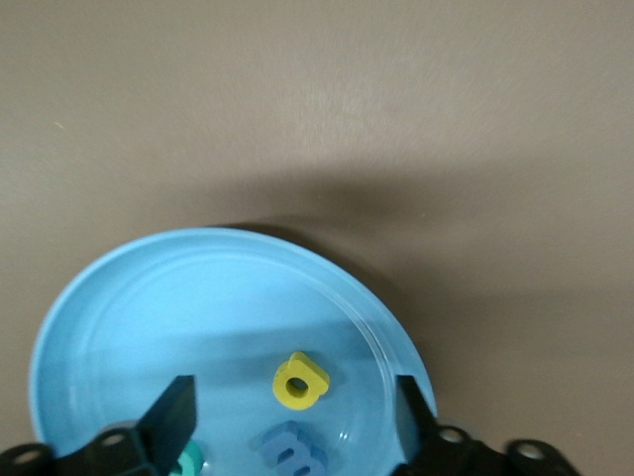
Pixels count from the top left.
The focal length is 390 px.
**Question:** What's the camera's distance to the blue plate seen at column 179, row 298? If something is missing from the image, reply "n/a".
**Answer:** 192 mm

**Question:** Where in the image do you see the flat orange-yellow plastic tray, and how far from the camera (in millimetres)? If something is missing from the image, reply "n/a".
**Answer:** n/a

